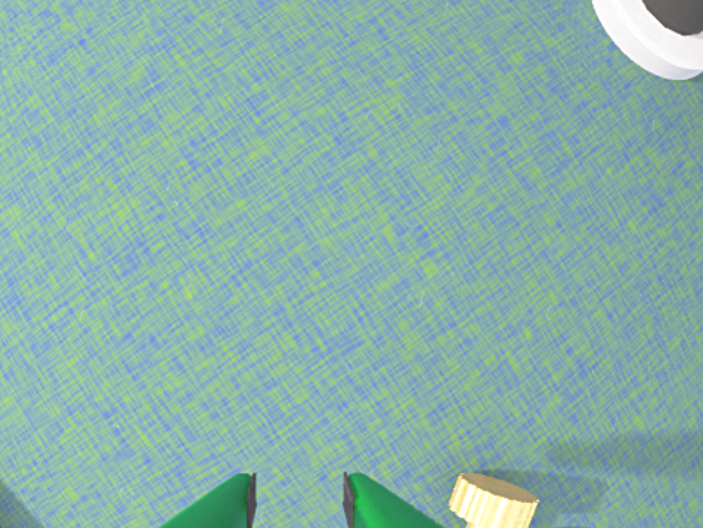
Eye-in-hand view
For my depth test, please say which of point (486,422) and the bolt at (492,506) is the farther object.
point (486,422)
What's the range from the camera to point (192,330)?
24.1 cm
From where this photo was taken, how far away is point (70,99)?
24.5 cm
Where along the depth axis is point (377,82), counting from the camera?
25.7 cm
